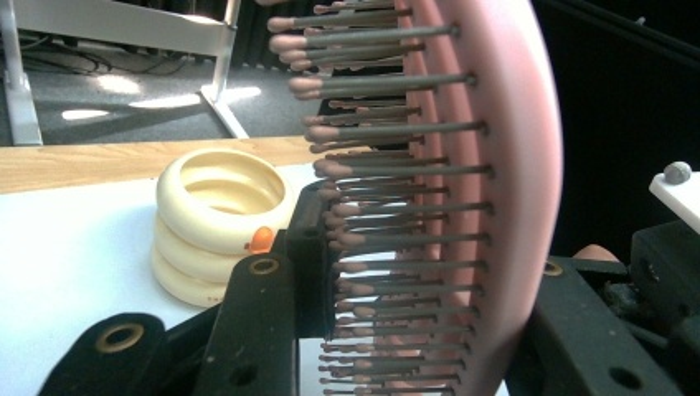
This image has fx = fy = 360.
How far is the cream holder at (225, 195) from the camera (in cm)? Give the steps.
Physical size ≈ 12.5 cm
Edges: (153, 275), (263, 161)
Apparent size = √((263 - 153)² + (275 - 161)²) = 158 px
Depth = focal length × physical size / apparent size = 360 × 12.5 / 158 = 28.5 cm
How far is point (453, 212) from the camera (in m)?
0.063
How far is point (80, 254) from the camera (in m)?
0.284
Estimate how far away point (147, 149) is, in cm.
44.4
